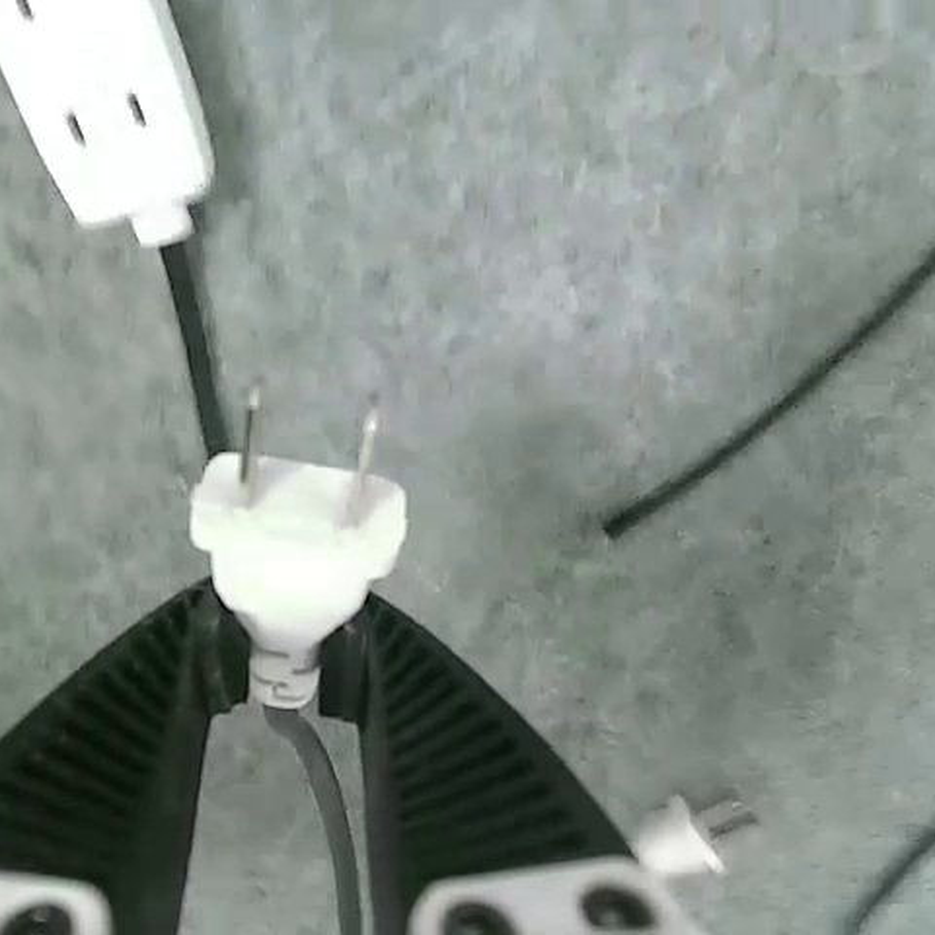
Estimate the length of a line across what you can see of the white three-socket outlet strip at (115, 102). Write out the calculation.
True size ≈ 3.2 cm
Opposite edges: (32, 139), (189, 71)
Apparent size = √((189 − 32)² + (139 − 71)²) = 171 px
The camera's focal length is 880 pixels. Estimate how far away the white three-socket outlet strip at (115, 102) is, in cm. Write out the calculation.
Distance = focal length × true size / apparent size = 880 × 3.2 / 171 = 16.5 cm
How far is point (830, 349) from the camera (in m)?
0.201
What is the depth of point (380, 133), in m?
0.180
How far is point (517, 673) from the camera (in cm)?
24.0
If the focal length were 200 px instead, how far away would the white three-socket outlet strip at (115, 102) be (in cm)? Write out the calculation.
Distance = focal length × true size / apparent size = 200 × 3.2 / 171 = 3.7 cm
